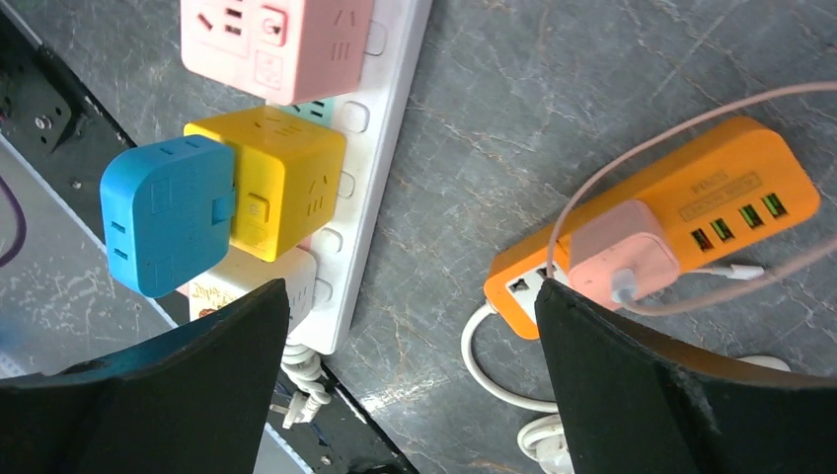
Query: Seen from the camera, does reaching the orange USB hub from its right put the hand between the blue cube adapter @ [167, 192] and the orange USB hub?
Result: no
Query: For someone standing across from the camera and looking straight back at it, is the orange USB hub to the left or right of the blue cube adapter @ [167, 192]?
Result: left
